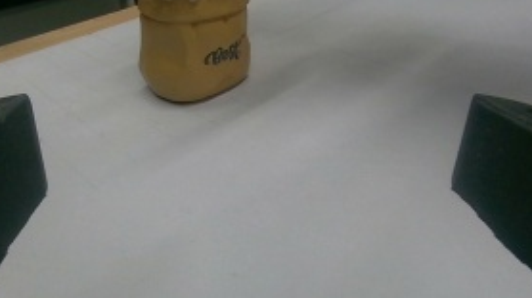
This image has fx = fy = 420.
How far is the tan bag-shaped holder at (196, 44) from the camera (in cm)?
29.4
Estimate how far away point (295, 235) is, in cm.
19.5
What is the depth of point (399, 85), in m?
0.312
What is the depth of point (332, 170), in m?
0.234
